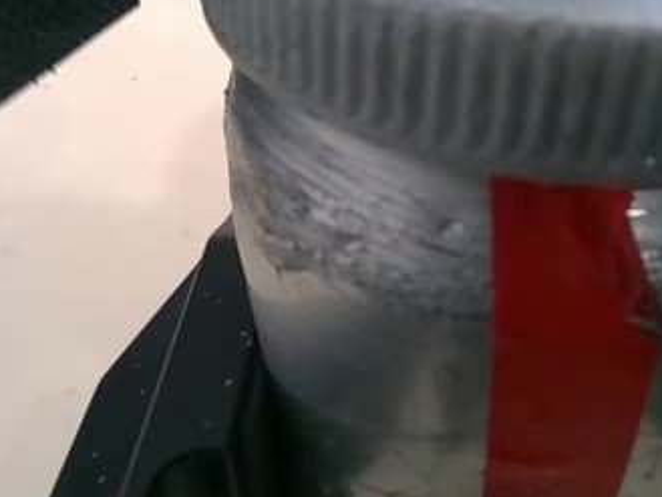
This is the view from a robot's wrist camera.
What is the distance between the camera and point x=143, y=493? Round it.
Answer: 2 inches.
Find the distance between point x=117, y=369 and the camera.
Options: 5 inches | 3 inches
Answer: 3 inches
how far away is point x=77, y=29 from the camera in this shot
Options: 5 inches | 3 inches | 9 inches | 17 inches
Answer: 3 inches
